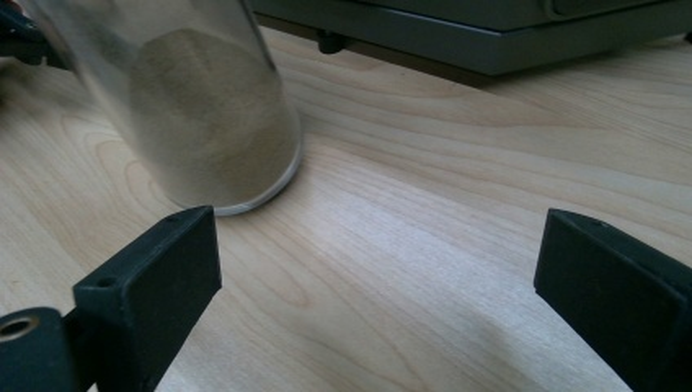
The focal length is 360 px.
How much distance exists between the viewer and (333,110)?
12.9cm

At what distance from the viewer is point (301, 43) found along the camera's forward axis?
155 millimetres

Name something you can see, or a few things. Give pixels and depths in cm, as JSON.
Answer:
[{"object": "jar", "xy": [214, 115], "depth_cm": 9.2}]

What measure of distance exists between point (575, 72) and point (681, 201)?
0.183 ft

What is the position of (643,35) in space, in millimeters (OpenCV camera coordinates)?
(102, -55, 120)

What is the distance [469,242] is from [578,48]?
0.264 feet

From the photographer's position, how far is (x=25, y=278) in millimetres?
115

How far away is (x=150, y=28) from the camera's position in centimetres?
7.6

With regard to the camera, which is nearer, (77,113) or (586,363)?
(586,363)

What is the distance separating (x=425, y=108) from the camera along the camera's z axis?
4.86 inches

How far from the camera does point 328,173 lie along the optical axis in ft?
0.371

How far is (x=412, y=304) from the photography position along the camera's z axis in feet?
0.283

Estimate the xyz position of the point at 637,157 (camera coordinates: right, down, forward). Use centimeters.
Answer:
(8.5, -1.2, 10.2)

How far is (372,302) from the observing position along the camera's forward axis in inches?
3.46

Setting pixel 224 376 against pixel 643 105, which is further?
pixel 643 105

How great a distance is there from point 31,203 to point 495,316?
0.550ft

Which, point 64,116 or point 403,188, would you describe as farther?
point 64,116

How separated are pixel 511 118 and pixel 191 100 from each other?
3.83 inches
